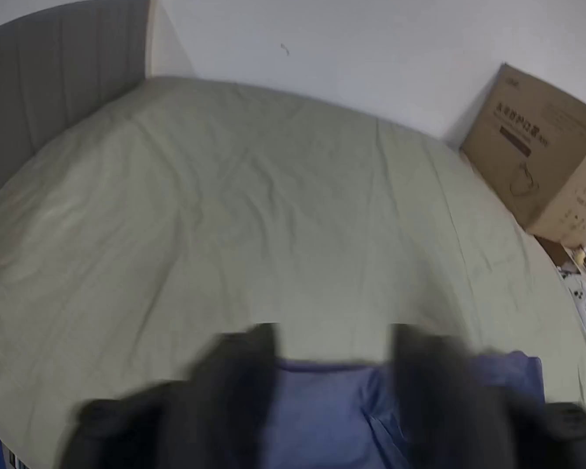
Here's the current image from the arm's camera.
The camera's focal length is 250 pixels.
Input: Is the surface at (361, 393) more than 44 cm from where the picture was taken? Write 1 for yes and 0 for no.
Output: 0
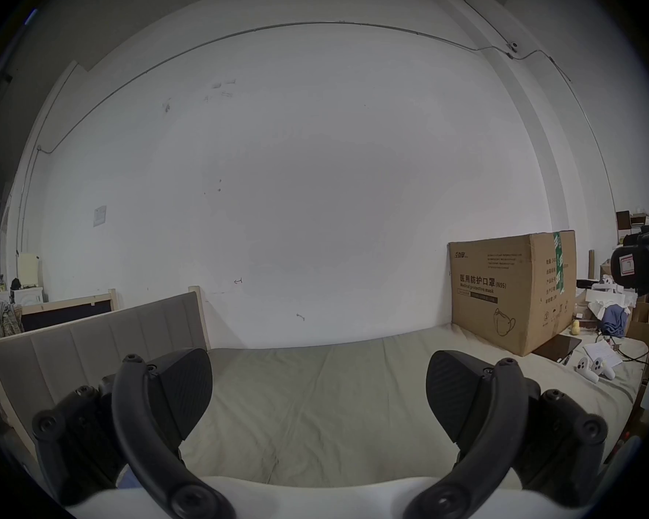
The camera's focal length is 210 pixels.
Input: Is the surface at (281, 402) more than 30 cm from where the picture was taken? Write 1 for yes and 0 for no.
Output: 1
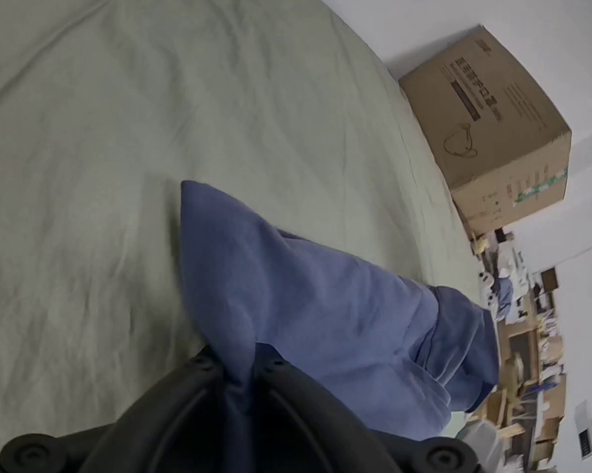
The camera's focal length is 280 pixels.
Input: Is the surface at (203, 189) more than 5.3 cm from where the picture was taken? Write 1 for yes and 0 for no.
Output: 1
